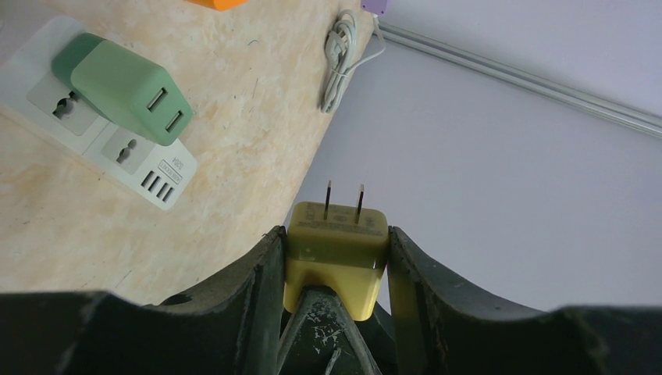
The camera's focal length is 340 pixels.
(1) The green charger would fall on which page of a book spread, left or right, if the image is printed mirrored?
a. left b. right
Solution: b.
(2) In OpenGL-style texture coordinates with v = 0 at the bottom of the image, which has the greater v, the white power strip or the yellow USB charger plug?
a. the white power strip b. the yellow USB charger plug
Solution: a.
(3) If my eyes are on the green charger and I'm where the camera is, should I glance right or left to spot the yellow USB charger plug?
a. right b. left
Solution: a.
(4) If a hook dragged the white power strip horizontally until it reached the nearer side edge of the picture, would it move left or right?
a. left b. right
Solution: a.
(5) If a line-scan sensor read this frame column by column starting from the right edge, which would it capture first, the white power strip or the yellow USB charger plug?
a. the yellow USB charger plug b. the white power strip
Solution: a.
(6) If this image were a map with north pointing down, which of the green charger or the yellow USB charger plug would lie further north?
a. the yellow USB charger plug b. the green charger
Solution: a.
